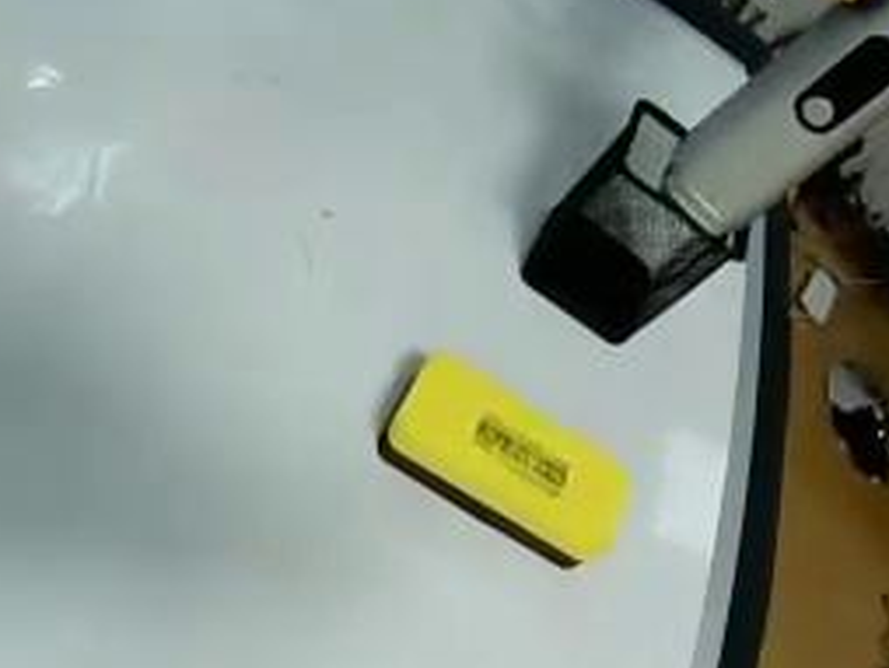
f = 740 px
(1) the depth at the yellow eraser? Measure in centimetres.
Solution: Approximately 30.8 centimeters
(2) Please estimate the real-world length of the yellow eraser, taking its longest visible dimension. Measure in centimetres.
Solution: Approximately 11.3 centimeters
